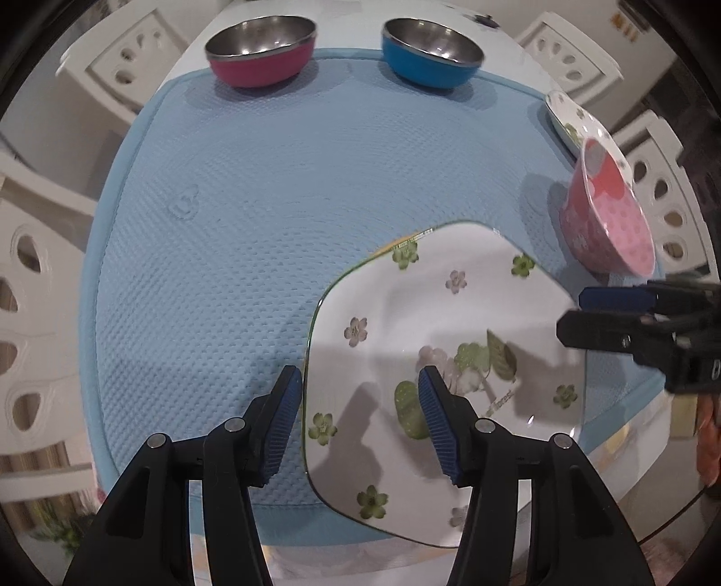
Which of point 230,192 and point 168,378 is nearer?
point 168,378

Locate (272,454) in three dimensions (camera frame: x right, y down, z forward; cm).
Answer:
(-2.6, 4.7, 7.4)

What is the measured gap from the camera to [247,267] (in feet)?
0.489

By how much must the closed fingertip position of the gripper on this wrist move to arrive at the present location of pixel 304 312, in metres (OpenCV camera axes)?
(-0.027, -0.029, 0.016)

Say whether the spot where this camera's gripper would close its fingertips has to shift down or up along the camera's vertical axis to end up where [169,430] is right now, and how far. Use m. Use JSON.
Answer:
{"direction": "down", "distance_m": 0.039}

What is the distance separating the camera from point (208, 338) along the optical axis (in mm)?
137

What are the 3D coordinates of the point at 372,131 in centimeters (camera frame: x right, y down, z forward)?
(1.2, -12.8, 18.3)

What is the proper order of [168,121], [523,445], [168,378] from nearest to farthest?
[523,445], [168,378], [168,121]

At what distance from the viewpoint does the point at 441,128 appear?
0.194 metres

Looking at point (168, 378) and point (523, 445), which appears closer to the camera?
point (523, 445)

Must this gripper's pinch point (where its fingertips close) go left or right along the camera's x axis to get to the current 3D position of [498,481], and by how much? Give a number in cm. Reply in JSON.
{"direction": "right", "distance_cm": 3.4}

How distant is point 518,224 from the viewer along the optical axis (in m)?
0.178

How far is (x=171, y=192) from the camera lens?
6.12 inches

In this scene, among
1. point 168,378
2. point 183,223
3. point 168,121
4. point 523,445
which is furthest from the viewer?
point 168,121

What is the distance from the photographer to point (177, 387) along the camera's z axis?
12.8 centimetres

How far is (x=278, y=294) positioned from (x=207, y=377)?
6.1 cm

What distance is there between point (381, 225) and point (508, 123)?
0.204 m

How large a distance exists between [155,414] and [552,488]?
0.185 metres

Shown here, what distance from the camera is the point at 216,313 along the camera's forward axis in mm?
141

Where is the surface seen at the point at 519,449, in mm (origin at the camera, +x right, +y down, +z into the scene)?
(49, 44, 65)

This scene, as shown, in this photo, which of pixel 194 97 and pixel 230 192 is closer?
pixel 230 192

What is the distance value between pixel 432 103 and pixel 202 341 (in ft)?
0.870

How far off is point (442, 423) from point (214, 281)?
136 millimetres

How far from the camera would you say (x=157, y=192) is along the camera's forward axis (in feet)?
0.507

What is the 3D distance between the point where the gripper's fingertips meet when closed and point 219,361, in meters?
0.074

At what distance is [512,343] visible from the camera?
145 mm

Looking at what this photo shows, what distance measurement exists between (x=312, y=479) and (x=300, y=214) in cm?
14.1
